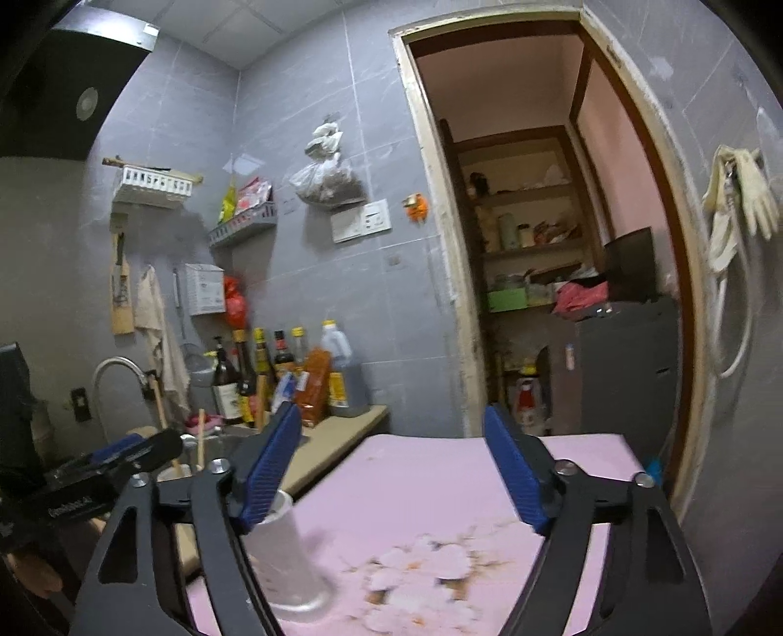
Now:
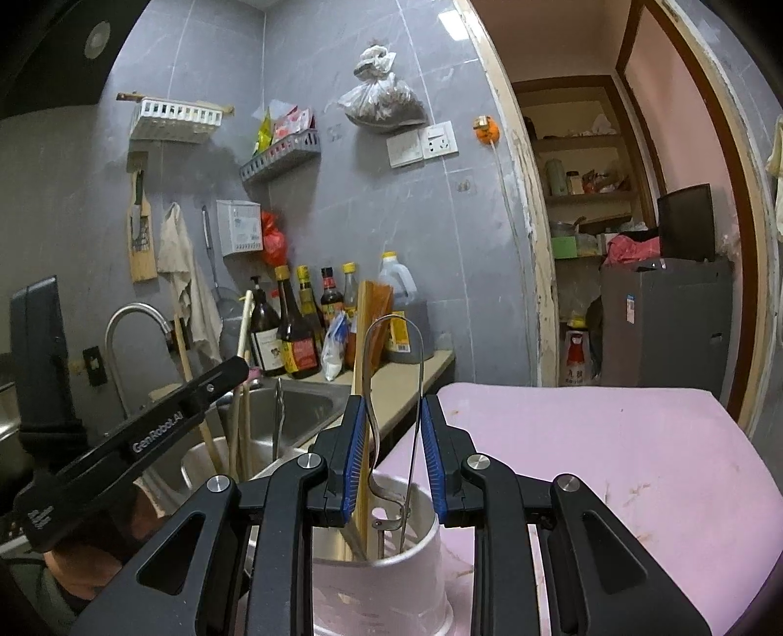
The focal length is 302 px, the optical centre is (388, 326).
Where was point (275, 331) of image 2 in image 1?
[234, 386]
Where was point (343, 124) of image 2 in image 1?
[296, 199]
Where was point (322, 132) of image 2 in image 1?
[278, 204]
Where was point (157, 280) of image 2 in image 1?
[134, 334]
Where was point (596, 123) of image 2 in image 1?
[548, 174]
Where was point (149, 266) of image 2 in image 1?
[128, 321]
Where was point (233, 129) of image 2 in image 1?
[203, 194]
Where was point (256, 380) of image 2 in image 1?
[218, 427]
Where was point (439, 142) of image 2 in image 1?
[375, 220]
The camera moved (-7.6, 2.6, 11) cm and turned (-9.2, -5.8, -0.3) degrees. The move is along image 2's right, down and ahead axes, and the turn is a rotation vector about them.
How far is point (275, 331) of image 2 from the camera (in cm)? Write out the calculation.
Match in image 1: (234, 386)
Lens distortion: too large to triangulate
Depth ≈ 71.8 cm
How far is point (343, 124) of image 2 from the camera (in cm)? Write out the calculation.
Match in image 1: (296, 199)
Lens distortion: too large to triangulate
Depth ≈ 69.9 cm
